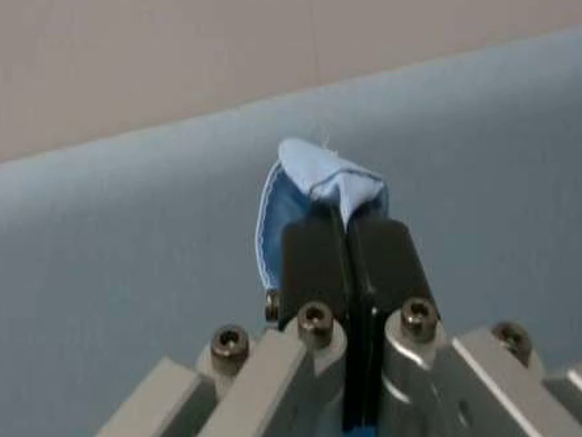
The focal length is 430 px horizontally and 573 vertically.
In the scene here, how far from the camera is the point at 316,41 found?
51.3 centimetres

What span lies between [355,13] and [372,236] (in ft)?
1.419

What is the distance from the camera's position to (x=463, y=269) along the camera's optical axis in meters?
0.476

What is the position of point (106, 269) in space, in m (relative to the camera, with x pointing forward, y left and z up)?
(0.464, 0.201, -0.042)

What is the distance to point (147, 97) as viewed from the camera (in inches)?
20.57

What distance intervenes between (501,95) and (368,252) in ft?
1.355

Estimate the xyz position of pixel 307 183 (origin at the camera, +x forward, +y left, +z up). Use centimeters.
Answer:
(14.2, -0.5, 0.9)

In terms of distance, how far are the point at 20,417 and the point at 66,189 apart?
215 mm

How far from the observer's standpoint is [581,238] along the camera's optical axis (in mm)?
477

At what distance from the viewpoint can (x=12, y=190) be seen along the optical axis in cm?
47.1

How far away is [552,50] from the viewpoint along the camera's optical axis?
0.475m

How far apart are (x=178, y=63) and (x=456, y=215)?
35.0 centimetres

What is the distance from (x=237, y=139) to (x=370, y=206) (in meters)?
0.344

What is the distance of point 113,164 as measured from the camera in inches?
18.40

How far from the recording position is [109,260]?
1.516 feet

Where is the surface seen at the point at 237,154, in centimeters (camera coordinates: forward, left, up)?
(45.8, 5.7, 5.2)

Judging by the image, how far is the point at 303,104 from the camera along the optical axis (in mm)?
481

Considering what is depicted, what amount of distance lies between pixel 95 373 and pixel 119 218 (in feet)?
0.470
